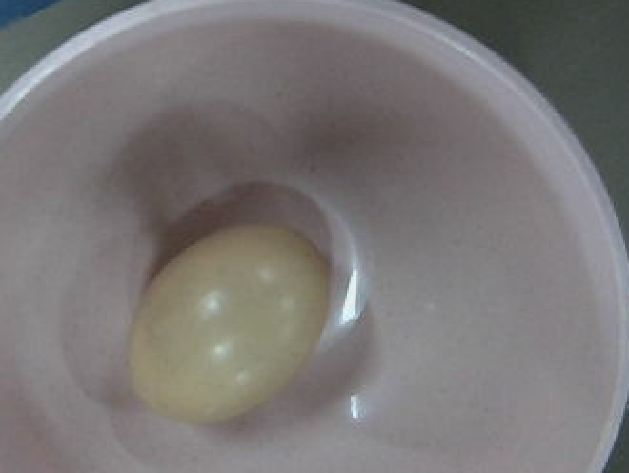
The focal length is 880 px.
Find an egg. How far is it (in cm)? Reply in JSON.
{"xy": [231, 315], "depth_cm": 21.2}
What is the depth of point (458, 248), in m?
0.225
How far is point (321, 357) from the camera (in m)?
0.245
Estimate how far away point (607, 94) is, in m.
0.242
